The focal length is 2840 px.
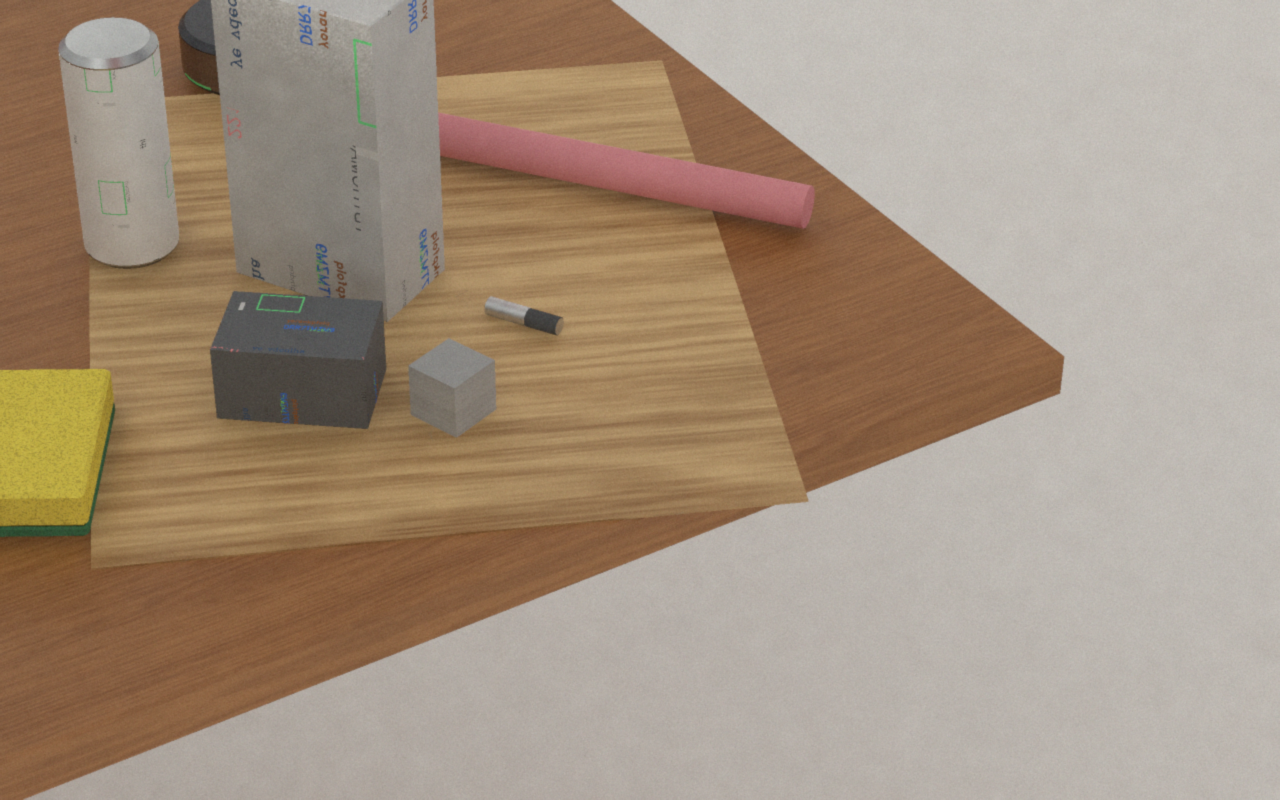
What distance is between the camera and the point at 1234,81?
356.5cm

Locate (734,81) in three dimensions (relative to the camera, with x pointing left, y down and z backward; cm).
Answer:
(-11.9, -40.0, -355.8)

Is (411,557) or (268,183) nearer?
(411,557)

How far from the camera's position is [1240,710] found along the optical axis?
262.8 cm

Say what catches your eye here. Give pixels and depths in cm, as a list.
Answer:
- box [299, 359]: 144.3 cm
- cube [452, 387]: 144.3 cm

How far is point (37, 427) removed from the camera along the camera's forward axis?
142.2 centimetres

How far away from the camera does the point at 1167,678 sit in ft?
8.737

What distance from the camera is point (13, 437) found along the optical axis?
1.415 meters

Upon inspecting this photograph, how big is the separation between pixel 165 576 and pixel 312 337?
6.14 inches

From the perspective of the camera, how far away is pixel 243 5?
4.826 feet

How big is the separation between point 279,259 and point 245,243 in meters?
0.023

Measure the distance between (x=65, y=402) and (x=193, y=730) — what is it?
210mm

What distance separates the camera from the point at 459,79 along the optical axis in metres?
1.757

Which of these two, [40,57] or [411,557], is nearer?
[411,557]

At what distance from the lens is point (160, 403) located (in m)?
1.483

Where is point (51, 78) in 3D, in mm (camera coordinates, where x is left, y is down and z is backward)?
(365, -199, -1757)

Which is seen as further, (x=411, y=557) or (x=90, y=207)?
(x=90, y=207)

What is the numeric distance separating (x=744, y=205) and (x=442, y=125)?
19.0 cm
